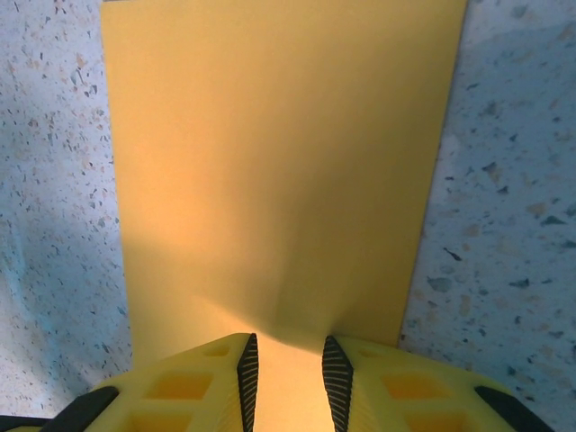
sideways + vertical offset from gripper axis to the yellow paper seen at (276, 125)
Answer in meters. It's 0.004 meters left and 0.056 meters up in the gripper's frame.
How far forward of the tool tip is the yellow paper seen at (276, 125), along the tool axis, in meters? 0.015 meters from the fingertips.
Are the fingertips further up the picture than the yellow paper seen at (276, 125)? No.
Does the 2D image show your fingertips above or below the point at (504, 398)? In the 2D image, the fingertips are above the point at (504, 398).
